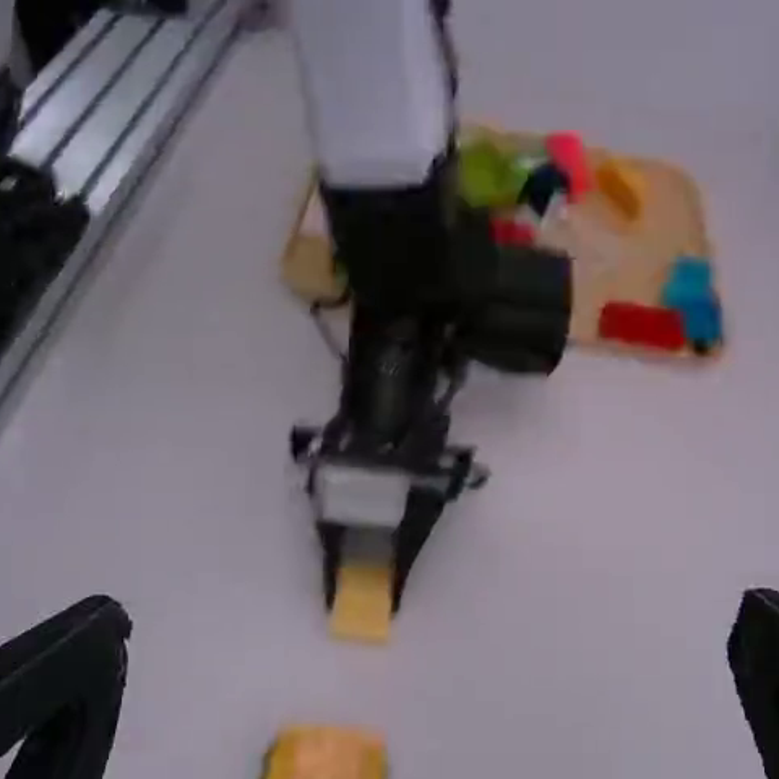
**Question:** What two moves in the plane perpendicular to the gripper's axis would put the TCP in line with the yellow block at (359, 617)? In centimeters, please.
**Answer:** 4.1cm left, 19.9cm down.

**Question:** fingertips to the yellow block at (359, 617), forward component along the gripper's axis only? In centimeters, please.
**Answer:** About 20.1cm.

